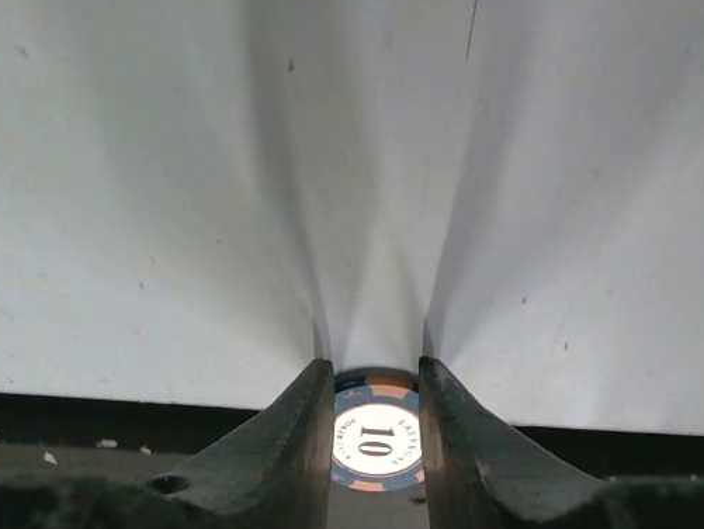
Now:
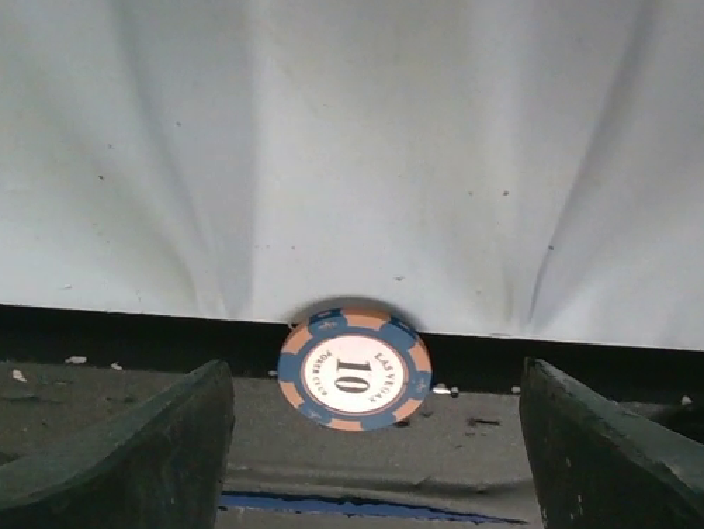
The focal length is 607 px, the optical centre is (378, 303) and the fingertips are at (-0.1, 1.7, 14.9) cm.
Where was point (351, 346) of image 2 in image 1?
[375, 413]
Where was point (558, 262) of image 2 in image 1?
[569, 359]
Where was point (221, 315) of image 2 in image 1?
[253, 401]
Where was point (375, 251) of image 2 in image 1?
[400, 337]
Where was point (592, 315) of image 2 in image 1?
[599, 404]
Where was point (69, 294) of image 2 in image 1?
[103, 386]
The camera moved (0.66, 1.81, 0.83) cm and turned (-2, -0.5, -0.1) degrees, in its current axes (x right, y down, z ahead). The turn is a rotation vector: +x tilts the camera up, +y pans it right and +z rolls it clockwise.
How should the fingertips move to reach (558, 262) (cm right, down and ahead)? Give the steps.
Match in image 1: (569, 359)
Lens distortion: small
Without the rotation = (569, 359) rotated by (2, 0.5, 0.1) degrees = (574, 338)
Shift in y = 338 - 262 = 76 px
Pixels from centre = 338 - 303 = 35 px
Depth = (focal length * move down - pixels from centre * move ahead) / shift = (607 * 1.81 - 35 * 0.83) / 76 = (1098.67 - 29.05) / 76 = 1069.62 / 76 = 14.1 cm
Right of the camera = (x - centre x) * depth / focal length = (558 - 378) * 14.1 / 607 = 4.2 cm
Down from the camera = (y - centre y) * depth / focal length = (262 - 303) * 14.1 / 607 = -1.0 cm
Offset = (right, down, depth) - fingertips = (4.2, -1.0, 14.1) - (-0.1, 1.7, 14.9) = (4.3, -2.7, -0.8) cm
Would closing now pinch that exact spot? no
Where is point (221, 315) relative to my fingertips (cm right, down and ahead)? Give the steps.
Match in image 1: (253, 401)
Lens distortion: small
Without the rotation = (253, 401) rotated by (2, 0.5, 0.1) degrees = (259, 379)
Shift in y = 379 - 315 = 64 px
Pixels from centre = 379 - 303 = 76 px
Depth = (focal length * move down - pixels from centre * move ahead) / shift = (607 * 1.81 - 76 * 0.83) / 64 = (1098.67 - 63.08) / 64 = 1035.59 / 64 = 16.2 cm
Right of the camera = (x - centre x) * depth / focal length = (221 - 378) * 16.2 / 607 = -4.2 cm
Down from the camera = (y - centre y) * depth / focal length = (315 - 303) * 16.2 / 607 = 0.3 cm
Offset = (right, down, depth) - fingertips = (-4.2, 0.3, 16.2) - (-0.1, 1.7, 14.9) = (-4.1, -1.4, 1.3) cm
Would closing now pinch that exact spot? no
